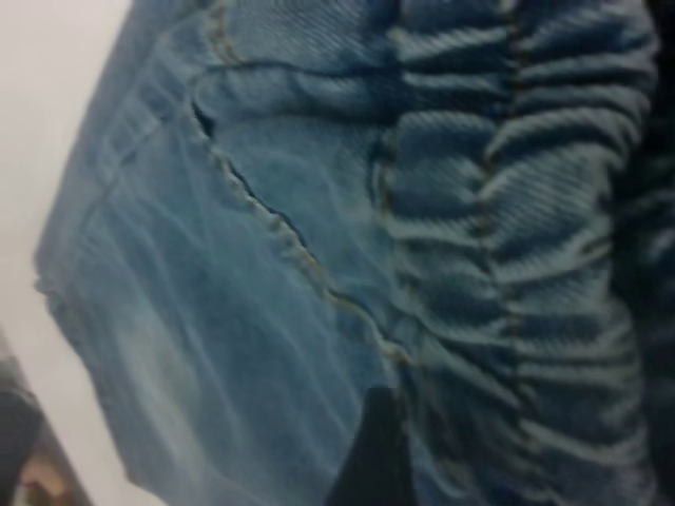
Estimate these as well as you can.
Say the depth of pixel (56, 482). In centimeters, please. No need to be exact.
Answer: 207 cm
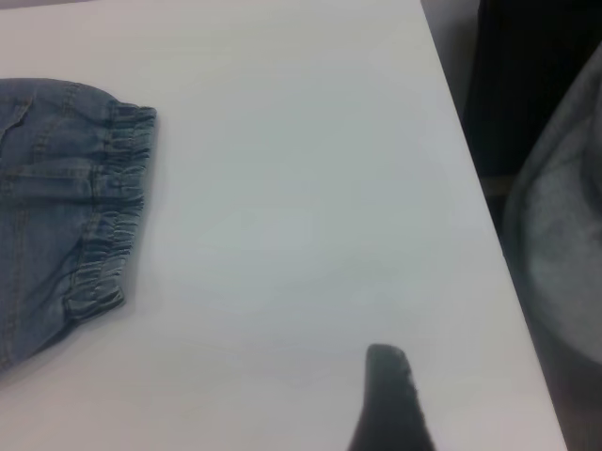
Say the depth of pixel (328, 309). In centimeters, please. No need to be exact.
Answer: 44 cm
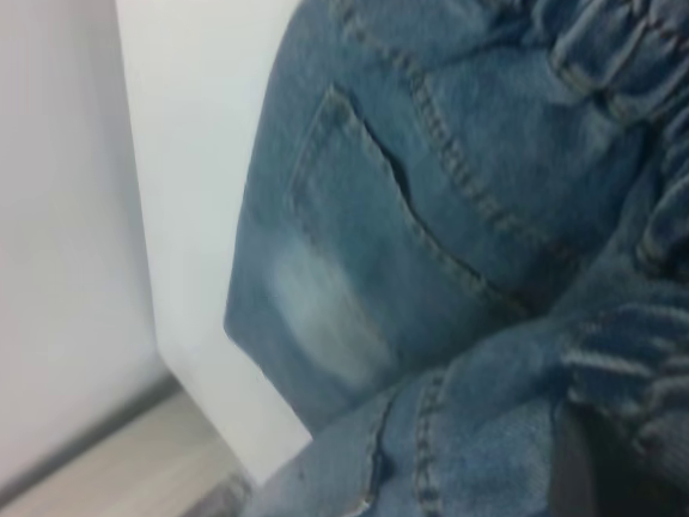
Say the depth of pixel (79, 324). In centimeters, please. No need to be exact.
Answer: 80 cm
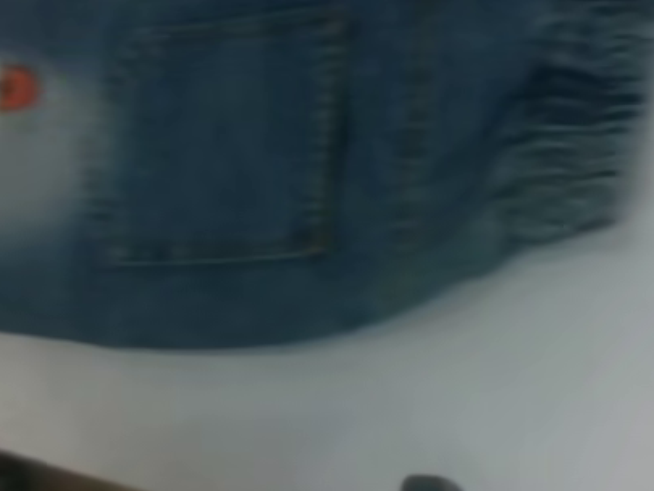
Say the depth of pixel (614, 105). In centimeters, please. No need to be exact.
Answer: 38 cm
